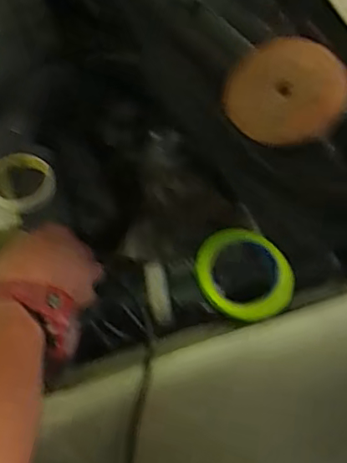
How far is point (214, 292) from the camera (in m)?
0.605
